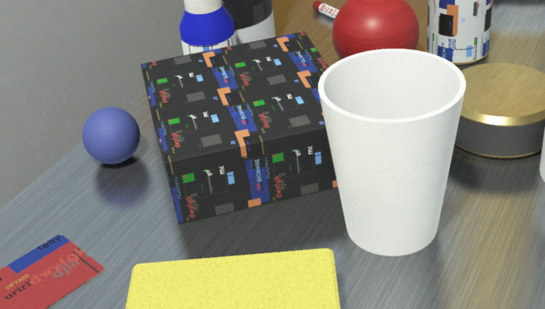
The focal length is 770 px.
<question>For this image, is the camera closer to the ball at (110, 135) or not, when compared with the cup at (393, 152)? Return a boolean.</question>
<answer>False</answer>
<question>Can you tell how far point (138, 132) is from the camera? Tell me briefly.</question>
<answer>I'd say 0.578m.</answer>
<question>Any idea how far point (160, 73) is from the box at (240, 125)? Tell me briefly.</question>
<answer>0.104m</answer>
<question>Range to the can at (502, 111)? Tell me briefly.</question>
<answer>Close to 0.535m.</answer>
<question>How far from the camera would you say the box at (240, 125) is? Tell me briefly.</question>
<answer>The box at (240, 125) sits about 0.519m away.</answer>
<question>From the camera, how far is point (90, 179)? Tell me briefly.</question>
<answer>Approximately 0.574m.</answer>
